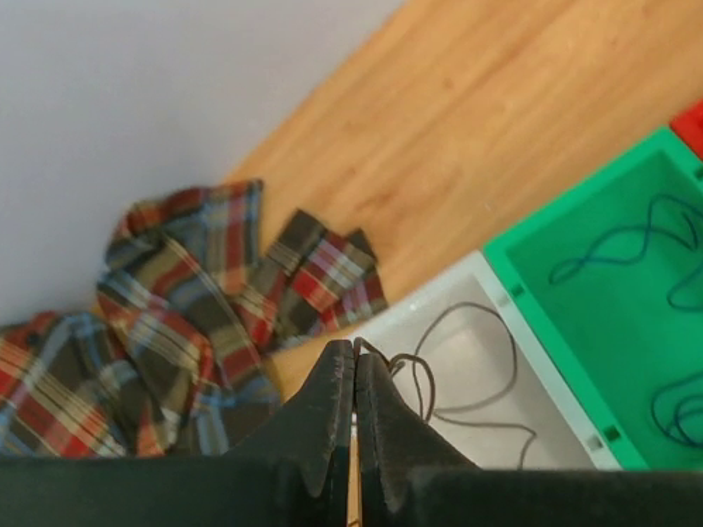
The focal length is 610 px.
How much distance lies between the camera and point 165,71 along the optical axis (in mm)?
466

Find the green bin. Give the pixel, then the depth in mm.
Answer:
(581, 202), 341 mm

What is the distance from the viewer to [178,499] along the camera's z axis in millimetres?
33

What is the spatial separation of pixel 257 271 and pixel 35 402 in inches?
8.43

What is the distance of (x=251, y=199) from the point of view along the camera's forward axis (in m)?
0.54

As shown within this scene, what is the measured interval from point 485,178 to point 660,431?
0.687 ft

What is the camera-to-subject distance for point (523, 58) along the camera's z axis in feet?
1.54

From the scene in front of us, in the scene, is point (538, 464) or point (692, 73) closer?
point (538, 464)

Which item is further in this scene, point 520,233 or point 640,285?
point 640,285

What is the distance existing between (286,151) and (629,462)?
37.5 cm

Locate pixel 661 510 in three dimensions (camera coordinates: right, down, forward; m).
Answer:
(0.017, 0.013, 0.032)

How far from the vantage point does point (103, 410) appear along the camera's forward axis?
1.580 feet

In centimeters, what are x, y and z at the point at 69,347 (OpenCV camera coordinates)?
(-24.0, 7.2, 51.6)

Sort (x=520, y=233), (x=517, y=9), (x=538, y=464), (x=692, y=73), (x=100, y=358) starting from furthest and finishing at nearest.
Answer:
(x=100, y=358) > (x=517, y=9) > (x=692, y=73) > (x=538, y=464) > (x=520, y=233)

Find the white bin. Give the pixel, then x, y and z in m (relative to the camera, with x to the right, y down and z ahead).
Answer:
[457,283], at (0.062, 0.012, 0.357)

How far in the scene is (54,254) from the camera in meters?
0.53

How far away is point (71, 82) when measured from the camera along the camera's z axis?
43.4 centimetres

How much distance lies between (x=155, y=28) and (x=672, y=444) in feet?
1.42

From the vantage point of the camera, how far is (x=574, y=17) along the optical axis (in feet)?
1.51

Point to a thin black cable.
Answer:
(419, 360)
